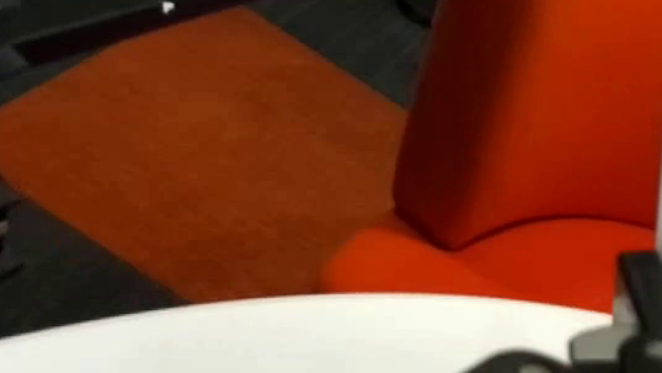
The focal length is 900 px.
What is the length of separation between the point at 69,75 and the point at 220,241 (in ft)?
1.162

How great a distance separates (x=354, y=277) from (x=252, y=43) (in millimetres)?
920

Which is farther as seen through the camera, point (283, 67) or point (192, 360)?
point (283, 67)

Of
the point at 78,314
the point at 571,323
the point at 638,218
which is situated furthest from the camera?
the point at 78,314

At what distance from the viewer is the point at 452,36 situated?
2.456ft

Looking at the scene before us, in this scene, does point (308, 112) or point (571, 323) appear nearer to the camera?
point (571, 323)

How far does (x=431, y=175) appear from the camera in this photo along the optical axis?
32.68 inches

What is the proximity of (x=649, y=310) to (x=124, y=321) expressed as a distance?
7.08 inches

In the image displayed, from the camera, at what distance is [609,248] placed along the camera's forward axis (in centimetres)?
92.1

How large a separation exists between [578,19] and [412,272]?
0.875 feet

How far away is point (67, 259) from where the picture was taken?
1217 mm

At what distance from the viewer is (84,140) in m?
1.360

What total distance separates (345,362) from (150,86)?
1.238 meters

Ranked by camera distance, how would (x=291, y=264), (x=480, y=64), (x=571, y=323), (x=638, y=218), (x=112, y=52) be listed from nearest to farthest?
(x=571, y=323), (x=480, y=64), (x=638, y=218), (x=291, y=264), (x=112, y=52)

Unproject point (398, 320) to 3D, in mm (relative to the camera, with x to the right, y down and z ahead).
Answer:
(23, 46, 312)

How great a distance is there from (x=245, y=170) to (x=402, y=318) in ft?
3.676

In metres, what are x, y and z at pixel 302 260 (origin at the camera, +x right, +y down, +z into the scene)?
(-0.039, 0.108, 1.350)

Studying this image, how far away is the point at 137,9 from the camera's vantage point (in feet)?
1.249

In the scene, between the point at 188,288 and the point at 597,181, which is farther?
the point at 188,288

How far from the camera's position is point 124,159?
1360 millimetres

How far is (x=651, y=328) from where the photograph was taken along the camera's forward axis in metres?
0.130

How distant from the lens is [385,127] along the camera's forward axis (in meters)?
1.609

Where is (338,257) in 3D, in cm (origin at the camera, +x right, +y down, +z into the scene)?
(0.8, 6.3, 81.1)
